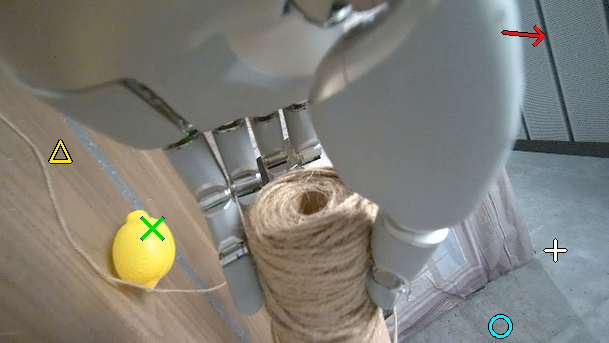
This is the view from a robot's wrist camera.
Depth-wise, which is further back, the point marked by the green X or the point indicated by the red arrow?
The point indicated by the red arrow.
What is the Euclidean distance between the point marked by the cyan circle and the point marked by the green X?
1064 millimeters.
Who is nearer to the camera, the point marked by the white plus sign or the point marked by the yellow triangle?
The point marked by the yellow triangle.
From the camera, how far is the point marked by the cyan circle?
728 millimeters.
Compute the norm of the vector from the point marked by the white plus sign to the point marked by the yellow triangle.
1427 millimeters.
